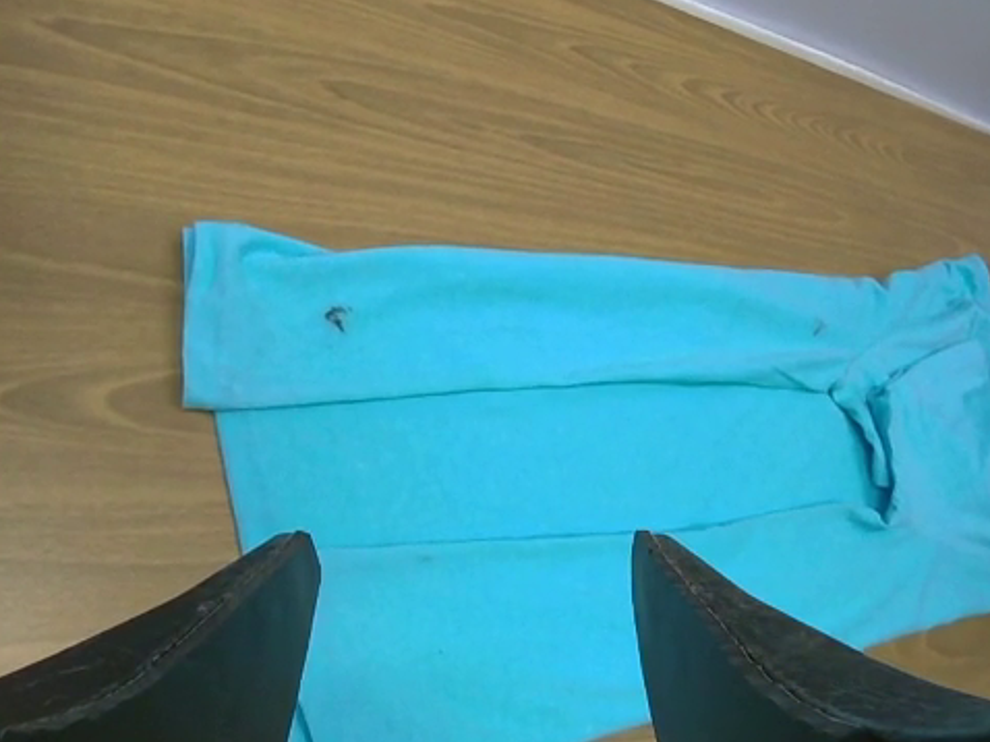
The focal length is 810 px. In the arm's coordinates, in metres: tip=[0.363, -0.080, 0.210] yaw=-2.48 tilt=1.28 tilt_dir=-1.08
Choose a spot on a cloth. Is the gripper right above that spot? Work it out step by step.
Cloth: at (473, 417)
Going straight down, the gripper lands at: (248, 656)
Offset right in the image ≈ 0.093 m
Offset up in the image ≈ 0.115 m
Image right, in the arm's axes = (cos(yaw), sin(yaw)) = (cos(-2.48), sin(-2.48)) = (-0.789, -0.614)
Image up, in the arm's axes = (-sin(yaw), cos(yaw)) = (0.614, -0.789)
Move = offset right * image right + offset up * image up = 0.093 * (-0.789, -0.614) + 0.115 * (0.614, -0.789) = (-0.003, -0.148) m
Goal = tip + move = (0.363, -0.080) + (-0.003, -0.148) = (0.360, -0.228) m
Length of the move = sqrt((-0.003)^2 + (-0.148)^2) = 0.148 m
Lined up (within 0.02 m)? 0.148 >= 0.02, so no
